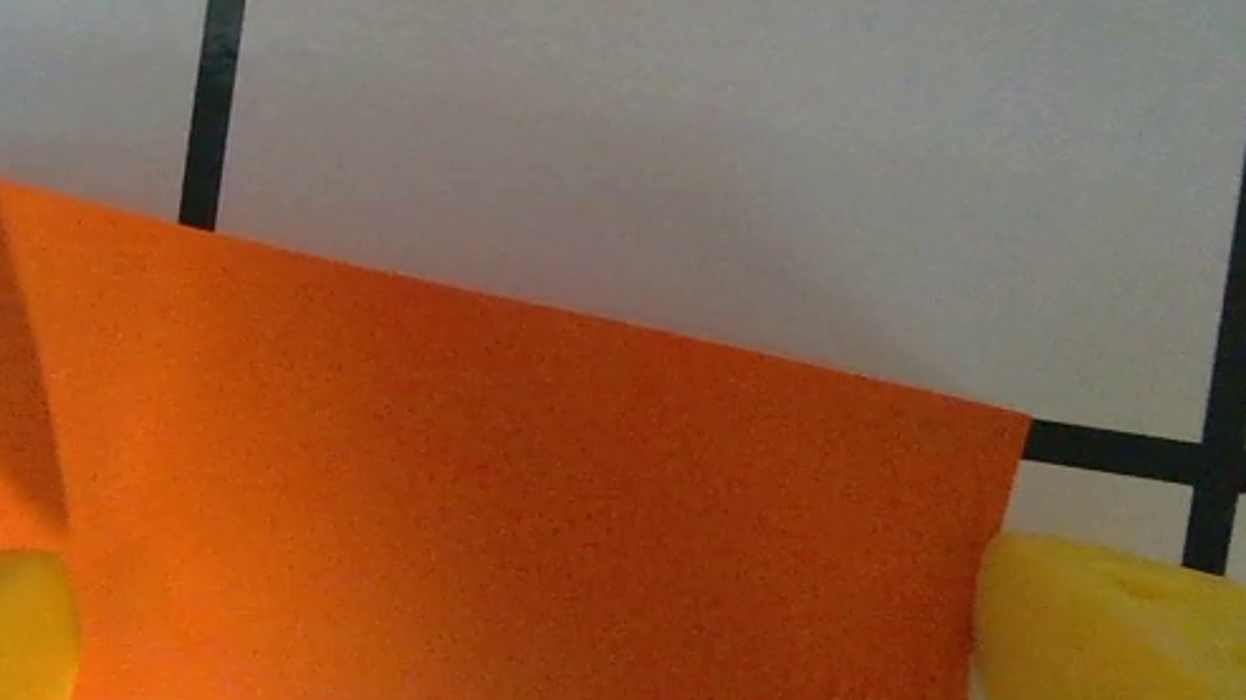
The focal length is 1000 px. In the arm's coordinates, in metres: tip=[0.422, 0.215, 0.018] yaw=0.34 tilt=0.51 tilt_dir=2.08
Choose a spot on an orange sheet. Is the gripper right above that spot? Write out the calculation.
Orange sheet: pixel (425, 554)
Where the gripper would land: (520, 583)
Error right in the image ≈ -0.009 m
Error up in the image ≈ 0.003 m
Image right, in the arm's axes = (cos(yaw), sin(yaw)) = (cos(0.34), sin(0.34)) = (0.943, 0.333)
Image up, in the arm's axes = (-sin(yaw), cos(yaw)) = (-0.333, 0.943)
Move = error right × image right + error up × image up = -0.009 × (0.943, 0.333) + 0.003 × (-0.333, 0.943) = (-0.009, 0.000) m
Target = tip + move = (0.422, 0.215) + (-0.009, 0.000) = (0.413, 0.215) m
Distance to move = √((-0.009)² + 0.000²) = 0.009 m
Lined up (within 0.02 m)? 0.009 < 0.02, so yes
